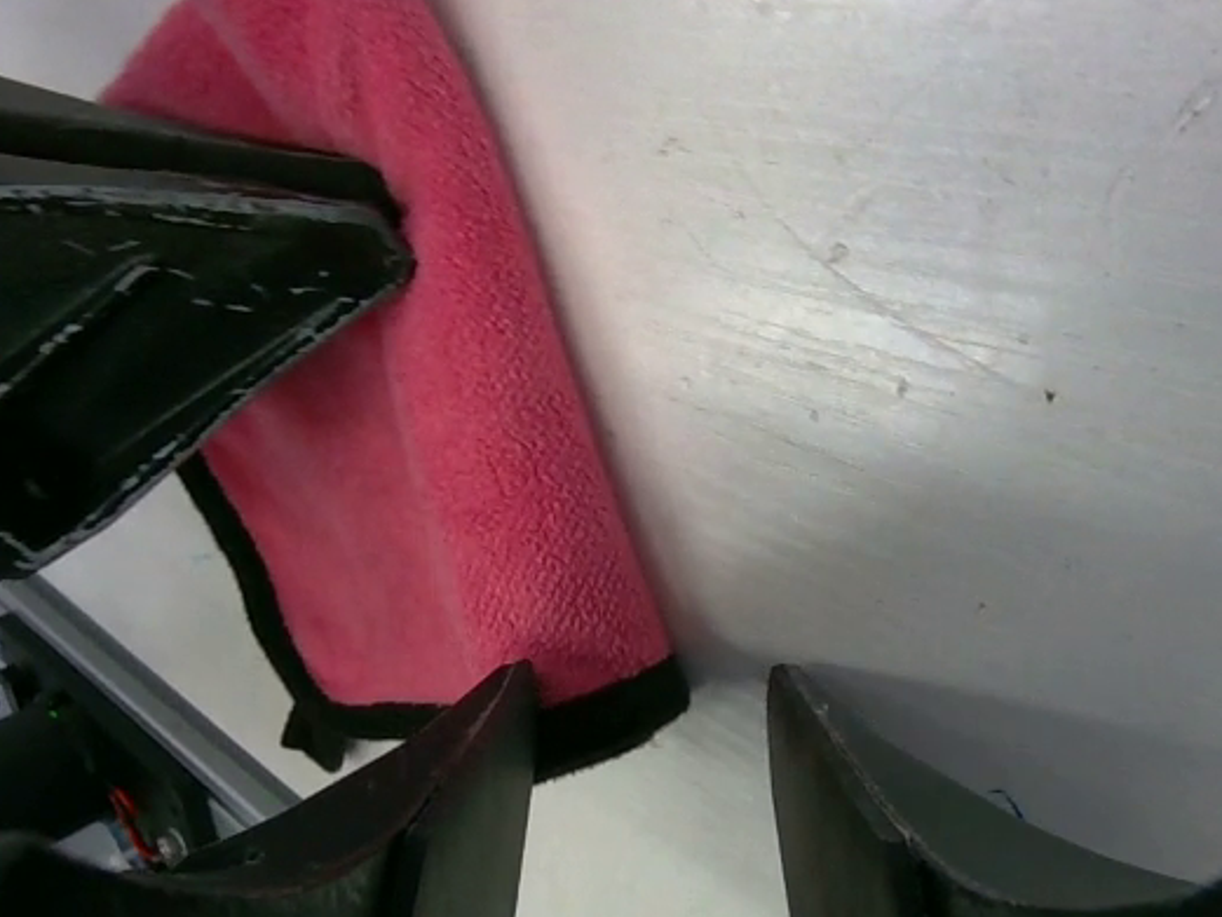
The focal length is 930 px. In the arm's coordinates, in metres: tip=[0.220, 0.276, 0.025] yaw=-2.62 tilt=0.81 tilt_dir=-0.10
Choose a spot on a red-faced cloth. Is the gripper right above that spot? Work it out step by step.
Red-faced cloth: pixel (413, 432)
Where the gripper would land: (709, 649)
Error right in the image ≈ -0.044 m
Error up in the image ≈ 0.036 m
Image right, in the arm's axes = (cos(yaw), sin(yaw)) = (cos(-2.62), sin(-2.62)) = (-0.867, -0.498)
Image up, in the arm's axes = (-sin(yaw), cos(yaw)) = (0.498, -0.867)
Move = error right × image right + error up × image up = -0.044 × (-0.867, -0.498) + 0.036 × (0.498, -0.867) = (0.056, -0.009) m
Goal = tip + move = (0.220, 0.276) + (0.056, -0.009) = (0.276, 0.267) m
Length of the move = √(0.056² + (-0.009)²) = 0.057 m
Lined up (within 0.02 m)? 0.057 ≥ 0.02, so no
